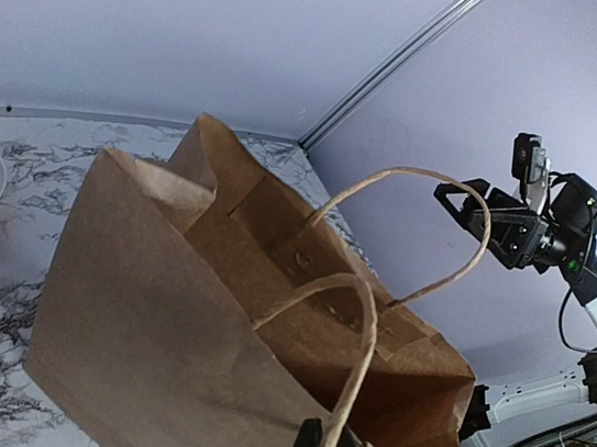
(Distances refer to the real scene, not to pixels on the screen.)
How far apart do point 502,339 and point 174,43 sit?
907mm

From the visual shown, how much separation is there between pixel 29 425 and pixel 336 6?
0.785 meters

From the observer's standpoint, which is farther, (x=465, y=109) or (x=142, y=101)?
(x=465, y=109)

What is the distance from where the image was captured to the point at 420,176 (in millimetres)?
863

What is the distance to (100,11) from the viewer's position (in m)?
0.412

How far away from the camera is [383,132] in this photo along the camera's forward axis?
36.07 inches

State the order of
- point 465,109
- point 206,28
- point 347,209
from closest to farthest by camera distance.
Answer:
point 206,28 < point 465,109 < point 347,209

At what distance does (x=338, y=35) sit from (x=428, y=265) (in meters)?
0.568

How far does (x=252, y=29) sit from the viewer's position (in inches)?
23.29

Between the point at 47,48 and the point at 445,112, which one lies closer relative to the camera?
the point at 47,48

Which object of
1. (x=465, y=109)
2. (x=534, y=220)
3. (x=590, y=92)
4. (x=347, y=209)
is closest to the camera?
(x=534, y=220)

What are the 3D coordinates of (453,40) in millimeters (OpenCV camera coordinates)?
(371, -454, 779)

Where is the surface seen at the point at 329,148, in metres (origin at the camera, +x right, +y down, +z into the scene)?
(0.084, -0.208, 1.018)

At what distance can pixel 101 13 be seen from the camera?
416 mm

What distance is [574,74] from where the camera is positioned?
0.611m

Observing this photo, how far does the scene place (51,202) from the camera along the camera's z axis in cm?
41.5

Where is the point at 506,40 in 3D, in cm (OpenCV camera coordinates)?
(47.4, -43.5, 69.9)

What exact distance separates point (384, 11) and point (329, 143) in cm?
41.0

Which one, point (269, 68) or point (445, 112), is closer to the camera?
point (269, 68)

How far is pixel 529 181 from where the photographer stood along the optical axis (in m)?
0.355

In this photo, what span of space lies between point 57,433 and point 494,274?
84.5 cm

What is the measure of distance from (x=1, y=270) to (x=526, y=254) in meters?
0.582

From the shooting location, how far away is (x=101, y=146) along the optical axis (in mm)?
526
